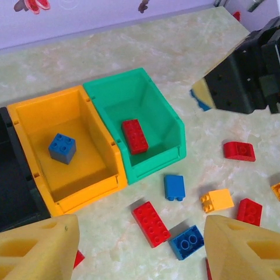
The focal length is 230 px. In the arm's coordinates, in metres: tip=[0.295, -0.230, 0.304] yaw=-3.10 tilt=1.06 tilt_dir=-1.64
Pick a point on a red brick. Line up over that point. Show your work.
Red brick: at (135, 136)
Spot straight below the gripper: (104, 257)
Gap right in the image ~ 0.037 m
Gap up in the image ~ 0.199 m
Image right, in the arm's axes = (cos(yaw), sin(yaw)) = (cos(-3.10), sin(-3.10)) = (-0.999, -0.042)
Image up, in the arm's axes = (-sin(yaw), cos(yaw)) = (0.042, -0.999)
Move = gap right * image right + gap up * image up = 0.037 * (-0.999, -0.042) + 0.199 * (0.042, -0.999) = (-0.029, -0.200) m
New position = tip + move = (0.295, -0.230) + (-0.029, -0.200) = (0.266, -0.430) m
Distance to move = sqrt((-0.029)**2 + (-0.200)**2) = 0.202 m
Lined up to begin with (within 0.02 m)? 0.202 >= 0.02, so no
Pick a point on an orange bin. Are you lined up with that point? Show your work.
Orange bin: at (92, 169)
Spot straight below the gripper: (104, 257)
Gap right in the image ~ -0.033 m
Gap up in the image ~ 0.136 m
Image right, in the arm's axes = (cos(yaw), sin(yaw)) = (cos(-3.10), sin(-3.10)) = (-0.999, -0.042)
Image up, in the arm's axes = (-sin(yaw), cos(yaw)) = (0.042, -0.999)
Move = gap right * image right + gap up * image up = -0.033 * (-0.999, -0.042) + 0.136 * (0.042, -0.999) = (0.039, -0.134) m
New position = tip + move = (0.295, -0.230) + (0.039, -0.134) = (0.334, -0.364) m
Distance to move = sqrt(0.039**2 + (-0.134)**2) = 0.140 m
Lined up (within 0.02 m)? 0.140 >= 0.02, so no
